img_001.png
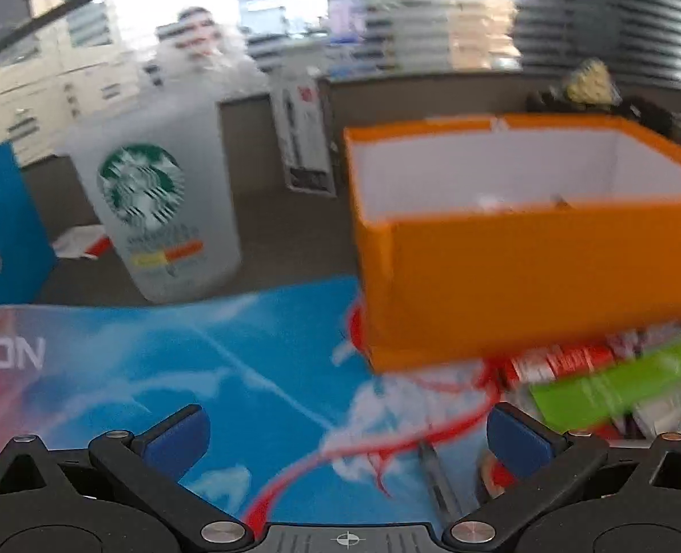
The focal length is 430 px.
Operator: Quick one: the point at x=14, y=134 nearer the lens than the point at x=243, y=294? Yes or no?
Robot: No
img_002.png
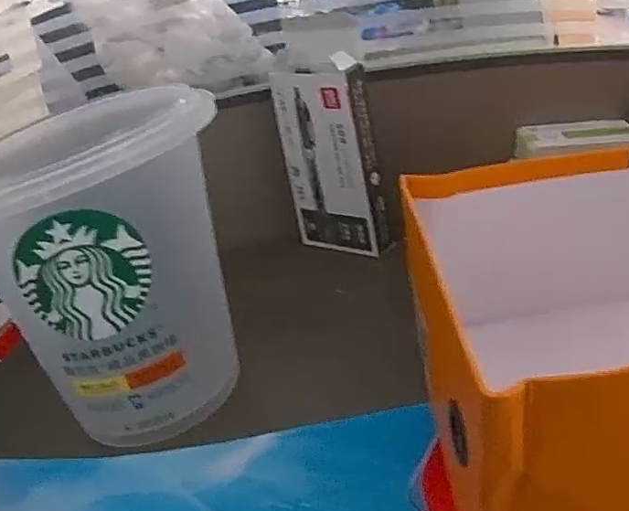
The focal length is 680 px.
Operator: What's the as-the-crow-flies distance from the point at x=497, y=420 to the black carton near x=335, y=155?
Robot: Approximately 32.8cm
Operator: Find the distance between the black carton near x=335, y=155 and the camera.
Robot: Approximately 50.3cm
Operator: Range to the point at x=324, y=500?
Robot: Approximately 31.0cm
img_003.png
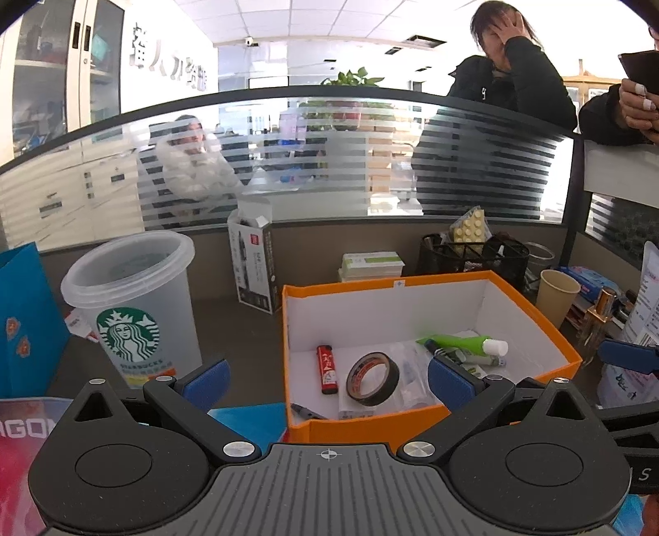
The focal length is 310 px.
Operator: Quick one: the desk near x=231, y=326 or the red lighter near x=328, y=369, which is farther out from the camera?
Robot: The desk
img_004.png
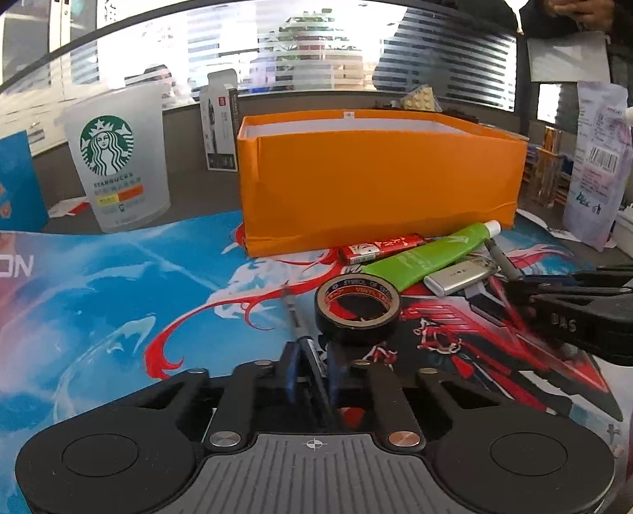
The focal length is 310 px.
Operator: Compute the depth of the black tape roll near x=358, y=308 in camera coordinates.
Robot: Approximately 20.4cm
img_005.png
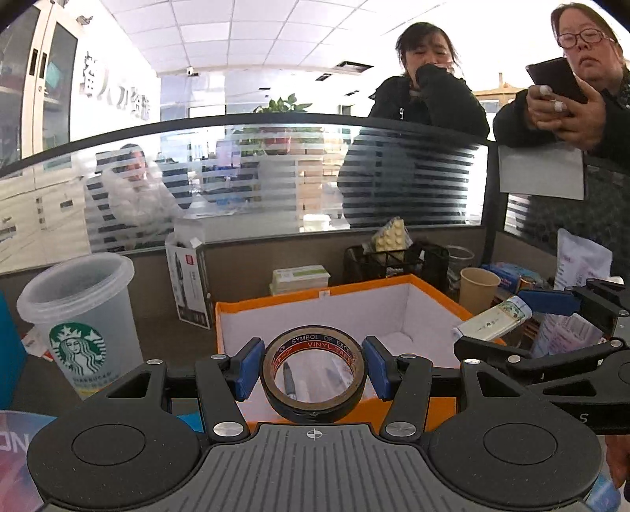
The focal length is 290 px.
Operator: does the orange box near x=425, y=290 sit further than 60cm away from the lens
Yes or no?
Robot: No
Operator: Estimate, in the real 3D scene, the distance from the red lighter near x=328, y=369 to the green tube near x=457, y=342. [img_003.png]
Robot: Approximately 15.9cm
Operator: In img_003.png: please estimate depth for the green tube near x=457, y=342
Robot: Approximately 34.0cm
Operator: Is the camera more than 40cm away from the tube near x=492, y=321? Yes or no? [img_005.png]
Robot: No
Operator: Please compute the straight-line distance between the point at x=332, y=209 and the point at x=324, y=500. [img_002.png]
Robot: Approximately 26.7cm
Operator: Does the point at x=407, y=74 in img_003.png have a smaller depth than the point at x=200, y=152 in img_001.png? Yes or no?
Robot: No
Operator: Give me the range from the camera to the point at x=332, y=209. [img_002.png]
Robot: Approximately 53.0cm
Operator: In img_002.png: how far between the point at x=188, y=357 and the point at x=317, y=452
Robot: Approximately 9.0cm
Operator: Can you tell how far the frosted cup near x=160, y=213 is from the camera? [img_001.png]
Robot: Approximately 31.9cm
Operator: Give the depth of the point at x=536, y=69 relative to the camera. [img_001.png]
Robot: Approximately 48.2cm
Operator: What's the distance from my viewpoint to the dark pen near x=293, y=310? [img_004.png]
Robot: Approximately 20.6cm
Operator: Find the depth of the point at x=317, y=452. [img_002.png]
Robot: Approximately 34.2cm
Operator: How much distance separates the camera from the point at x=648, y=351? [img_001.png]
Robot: Approximately 22.1cm
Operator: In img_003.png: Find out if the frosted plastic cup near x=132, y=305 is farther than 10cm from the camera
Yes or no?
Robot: Yes
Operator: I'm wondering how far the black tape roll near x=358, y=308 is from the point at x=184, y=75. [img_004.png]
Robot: Approximately 53.5cm
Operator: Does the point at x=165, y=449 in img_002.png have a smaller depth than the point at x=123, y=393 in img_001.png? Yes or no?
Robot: No
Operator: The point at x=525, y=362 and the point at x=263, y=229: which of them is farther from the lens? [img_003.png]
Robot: The point at x=263, y=229
